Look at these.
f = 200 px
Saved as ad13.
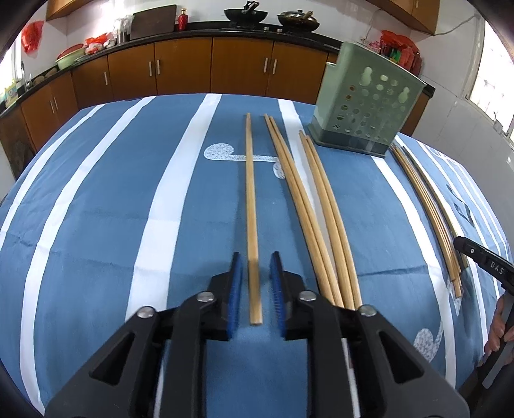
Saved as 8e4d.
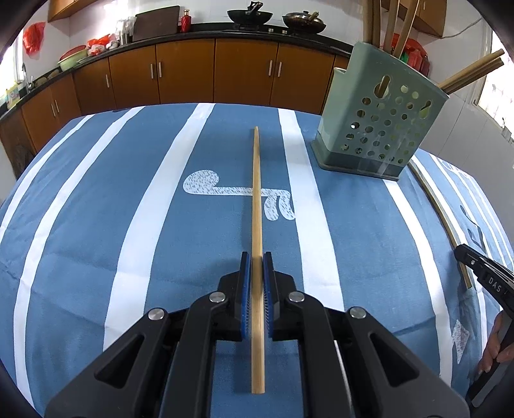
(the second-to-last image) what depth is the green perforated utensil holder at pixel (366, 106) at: Roughly 192 millimeters from the viewpoint.
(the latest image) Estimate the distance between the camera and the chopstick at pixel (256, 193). I'd estimate 164 millimeters.
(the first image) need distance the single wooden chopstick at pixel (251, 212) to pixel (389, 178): ~203 millimeters
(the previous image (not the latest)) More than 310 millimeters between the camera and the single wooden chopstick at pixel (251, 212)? No
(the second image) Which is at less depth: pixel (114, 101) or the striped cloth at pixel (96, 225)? The striped cloth at pixel (96, 225), it seems.
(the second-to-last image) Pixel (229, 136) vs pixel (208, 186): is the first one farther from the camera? Yes
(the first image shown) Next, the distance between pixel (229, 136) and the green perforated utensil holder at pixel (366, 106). Just about 175 millimeters.
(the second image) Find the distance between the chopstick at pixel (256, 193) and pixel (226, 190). Approximately 26 millimeters.
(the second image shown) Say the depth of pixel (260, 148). About 214 millimeters.
